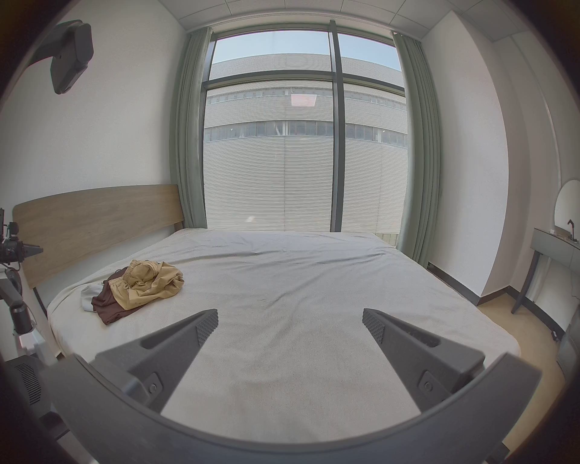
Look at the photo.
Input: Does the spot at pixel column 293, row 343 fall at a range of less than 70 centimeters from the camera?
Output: Yes
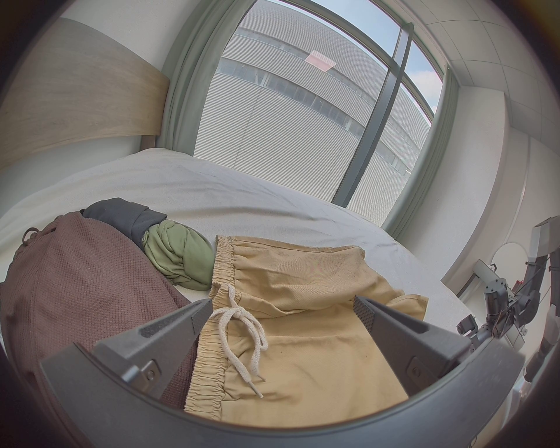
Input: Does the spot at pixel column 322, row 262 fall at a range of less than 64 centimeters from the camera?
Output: Yes
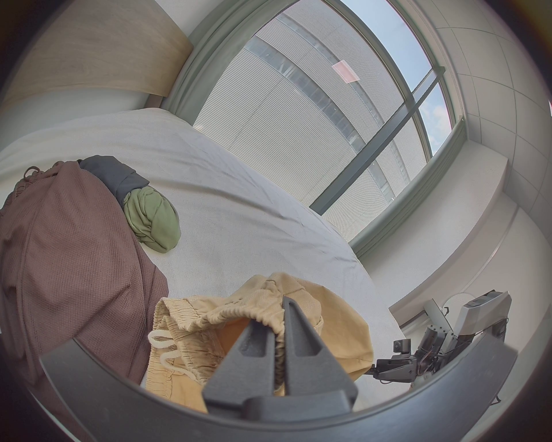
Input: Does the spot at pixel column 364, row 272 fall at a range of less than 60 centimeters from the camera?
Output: No
